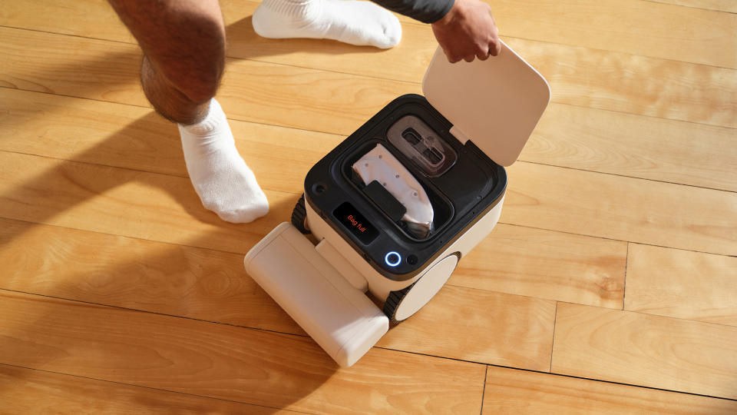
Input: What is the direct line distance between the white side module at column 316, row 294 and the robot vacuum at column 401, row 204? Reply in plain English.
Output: 0.18 metres or so.
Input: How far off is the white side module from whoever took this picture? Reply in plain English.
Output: Close to 1.32 metres.
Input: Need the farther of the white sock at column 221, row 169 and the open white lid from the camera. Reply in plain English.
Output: The more distant is the white sock.
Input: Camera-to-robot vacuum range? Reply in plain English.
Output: Looks like 1.27 metres.
